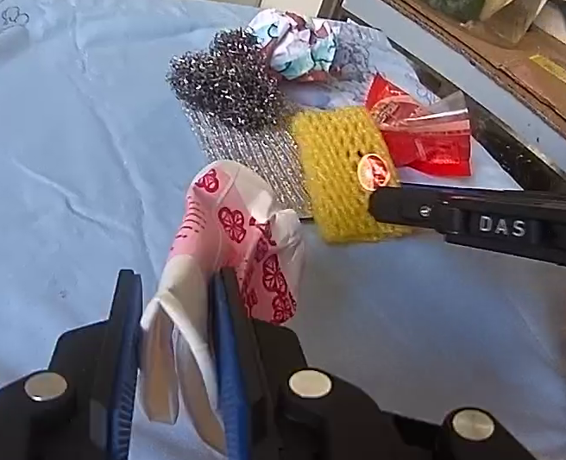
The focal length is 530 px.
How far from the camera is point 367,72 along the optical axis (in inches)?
17.82

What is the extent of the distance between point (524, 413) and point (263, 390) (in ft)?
0.707

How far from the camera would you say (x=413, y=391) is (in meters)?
0.233

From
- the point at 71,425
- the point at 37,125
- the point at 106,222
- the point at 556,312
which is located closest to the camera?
the point at 71,425

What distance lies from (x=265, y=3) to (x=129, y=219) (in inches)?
42.43

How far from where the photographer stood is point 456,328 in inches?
10.68

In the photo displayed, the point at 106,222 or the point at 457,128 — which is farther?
the point at 457,128

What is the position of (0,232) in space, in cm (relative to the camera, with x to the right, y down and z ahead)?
(-12.2, 0.4, 20.9)

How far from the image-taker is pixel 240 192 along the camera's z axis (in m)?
0.159

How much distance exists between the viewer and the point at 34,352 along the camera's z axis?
18.0 centimetres

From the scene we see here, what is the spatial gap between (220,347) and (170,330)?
13 mm

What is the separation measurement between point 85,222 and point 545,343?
0.868 ft

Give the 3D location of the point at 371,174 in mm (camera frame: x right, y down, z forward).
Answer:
(47, -28, 279)

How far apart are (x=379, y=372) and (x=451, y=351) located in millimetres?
49

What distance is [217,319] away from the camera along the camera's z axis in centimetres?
10.8

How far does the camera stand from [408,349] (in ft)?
0.819

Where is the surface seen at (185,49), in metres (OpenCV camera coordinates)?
(-0.070, -0.133, 0.372)

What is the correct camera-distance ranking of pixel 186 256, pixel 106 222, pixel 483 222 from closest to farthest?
pixel 186 256 → pixel 483 222 → pixel 106 222

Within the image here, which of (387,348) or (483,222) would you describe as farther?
(387,348)

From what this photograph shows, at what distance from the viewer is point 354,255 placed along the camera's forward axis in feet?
0.936

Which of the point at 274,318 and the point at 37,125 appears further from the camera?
the point at 37,125

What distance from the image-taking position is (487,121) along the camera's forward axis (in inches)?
21.56

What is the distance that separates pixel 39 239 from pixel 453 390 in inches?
8.03
